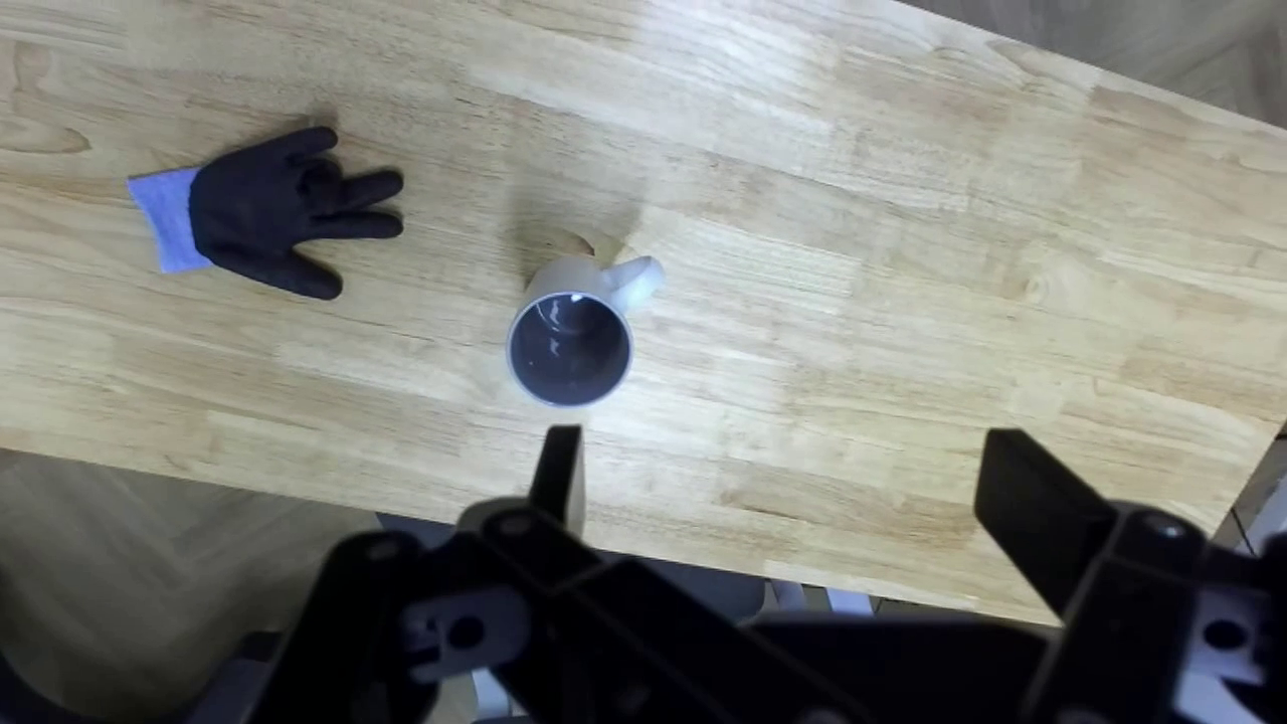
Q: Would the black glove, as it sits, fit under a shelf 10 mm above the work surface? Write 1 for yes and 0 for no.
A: 0
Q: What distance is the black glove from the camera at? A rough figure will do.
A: 542 mm.
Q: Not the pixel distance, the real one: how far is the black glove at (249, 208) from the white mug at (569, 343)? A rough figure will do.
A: 254 mm.
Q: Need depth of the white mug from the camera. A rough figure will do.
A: 588 mm.
